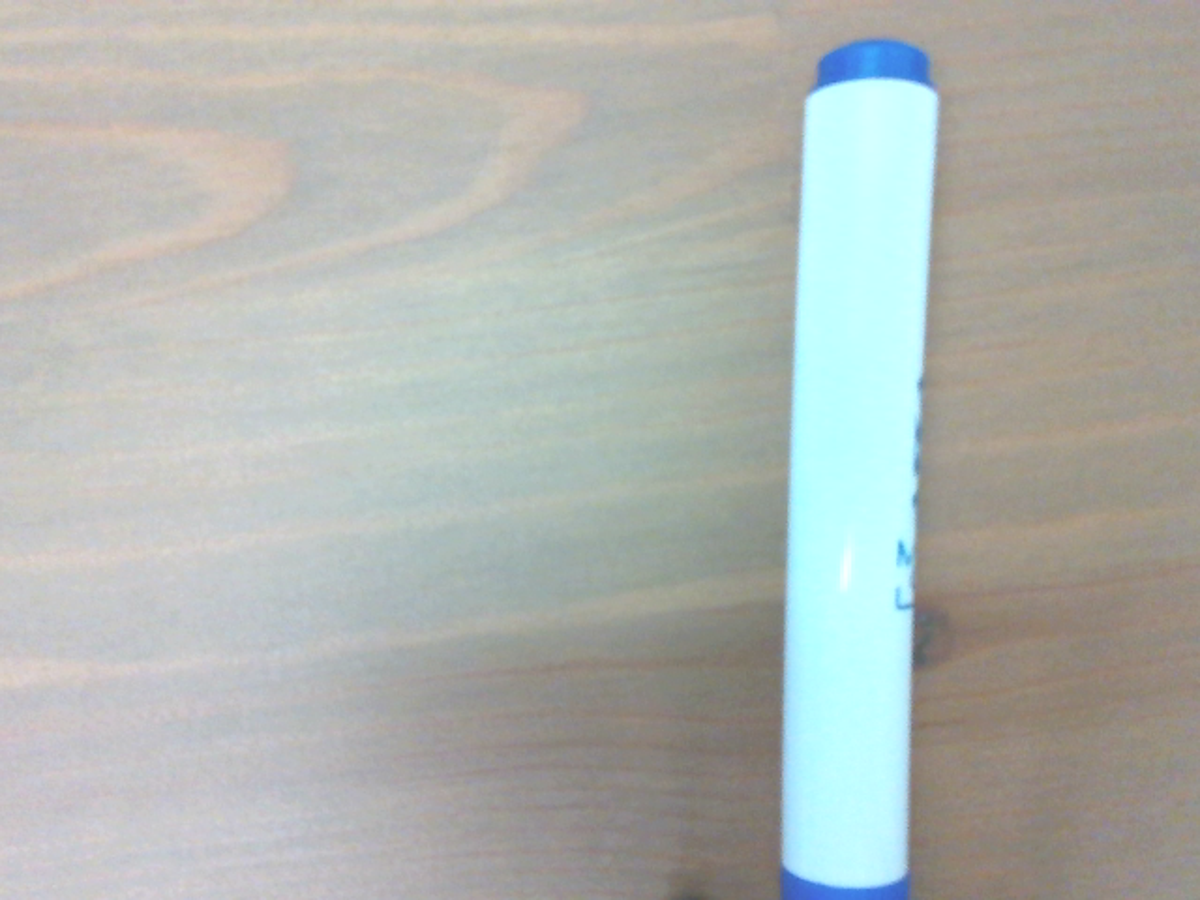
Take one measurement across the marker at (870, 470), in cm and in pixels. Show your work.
Physical span ≈ 1.4 cm
Edges: (791, 468), (917, 472)
Span in pixels = sqrt((917 - 791)^2 + (472 - 468)^2) = 126 px
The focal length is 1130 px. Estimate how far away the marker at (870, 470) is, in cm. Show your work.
Distance from the camera = focal length * physical span / span in pixels = 1130 * 1.4 / 126 = 12.6 cm
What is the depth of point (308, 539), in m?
0.145
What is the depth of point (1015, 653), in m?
0.144
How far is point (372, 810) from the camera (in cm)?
14.5
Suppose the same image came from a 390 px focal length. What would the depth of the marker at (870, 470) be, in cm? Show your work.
Distance from the camera = focal length * physical span / span in pixels = 390 * 1.4 / 126 = 4.3 cm
